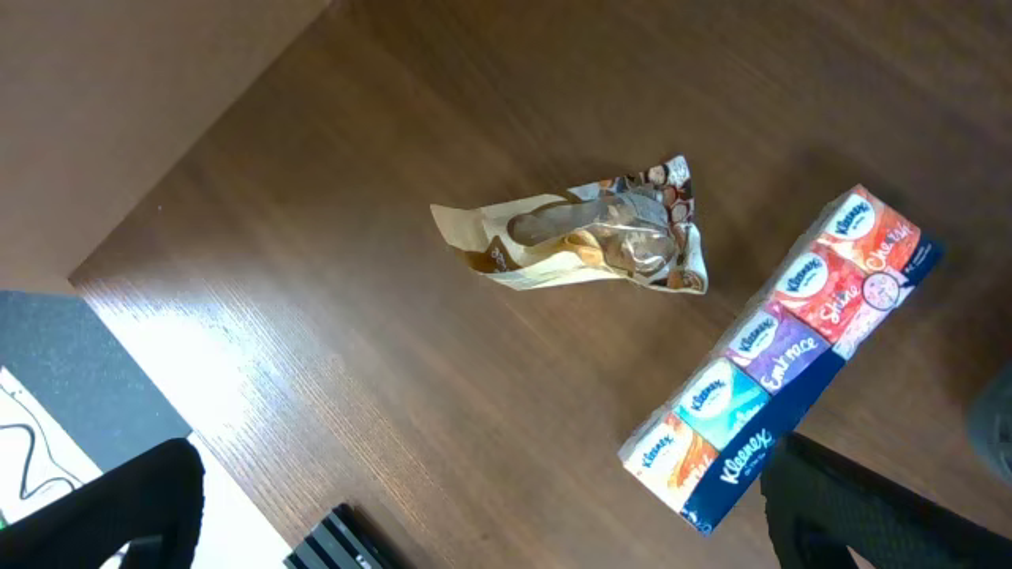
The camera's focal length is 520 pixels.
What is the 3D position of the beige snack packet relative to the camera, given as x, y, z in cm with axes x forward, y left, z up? (39.3, -7.8, 4.3)
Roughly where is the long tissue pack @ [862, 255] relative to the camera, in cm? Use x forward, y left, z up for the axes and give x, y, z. (35.9, -25.1, 2.2)
